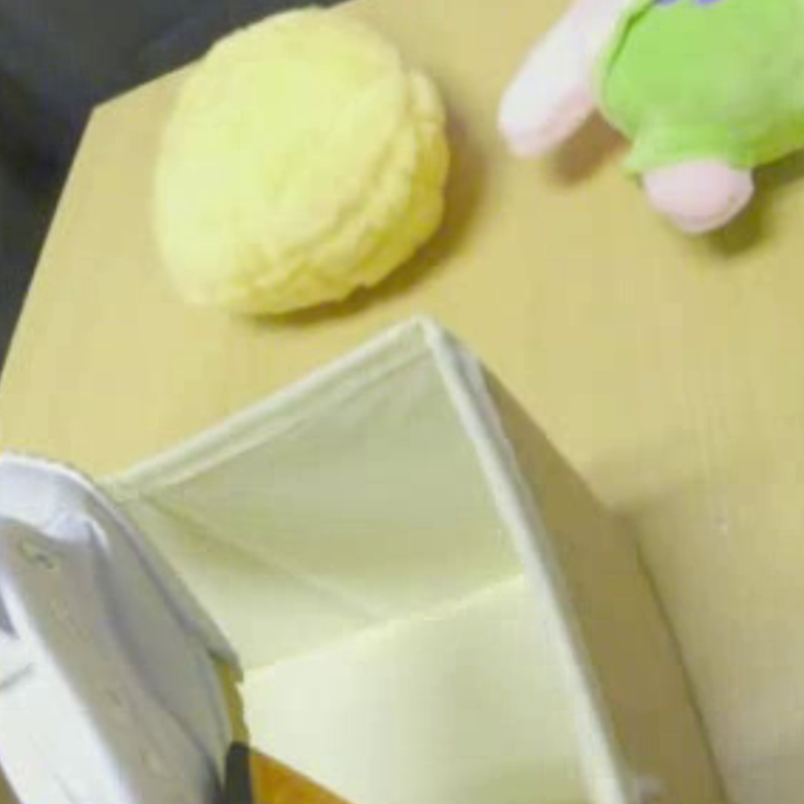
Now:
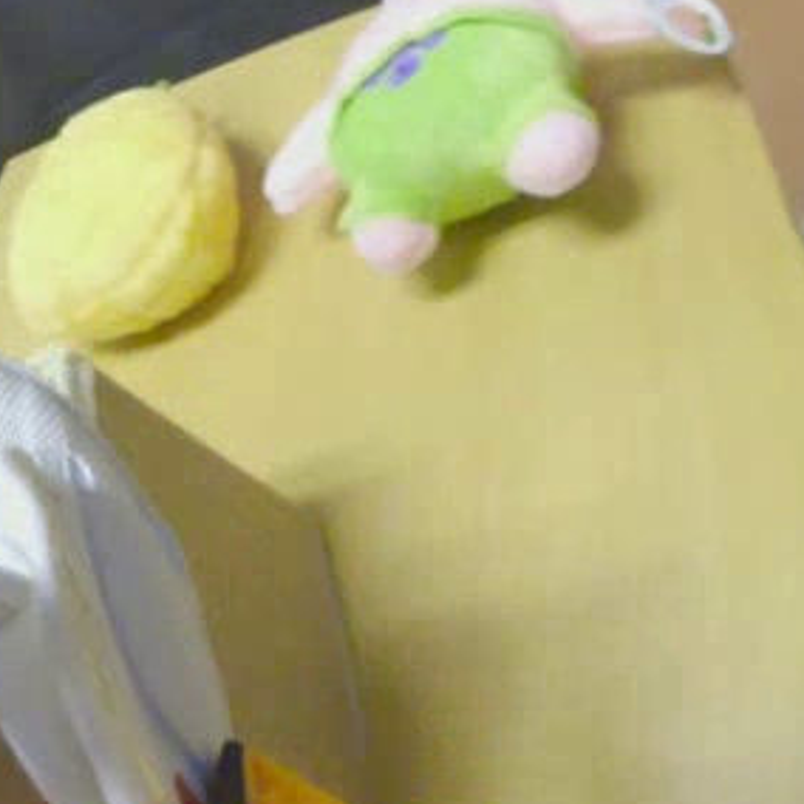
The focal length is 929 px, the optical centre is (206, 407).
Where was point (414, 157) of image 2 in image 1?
[731, 88]
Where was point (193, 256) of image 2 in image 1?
[416, 205]
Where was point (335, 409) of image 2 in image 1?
[628, 399]
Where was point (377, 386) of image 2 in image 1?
[679, 370]
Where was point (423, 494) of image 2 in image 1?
[767, 506]
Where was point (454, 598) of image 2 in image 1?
out of view
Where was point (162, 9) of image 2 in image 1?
out of view
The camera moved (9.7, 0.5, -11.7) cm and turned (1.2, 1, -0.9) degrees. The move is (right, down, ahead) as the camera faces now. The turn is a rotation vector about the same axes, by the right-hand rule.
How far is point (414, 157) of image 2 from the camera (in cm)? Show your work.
Match in image 1: (731, 88)
Lens distortion: too large to triangulate
Estimated depth ≈ 41.3 cm
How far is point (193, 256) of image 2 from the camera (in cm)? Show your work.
Match in image 1: (416, 205)
Lens distortion: too large to triangulate
Estimated depth ≈ 53.4 cm
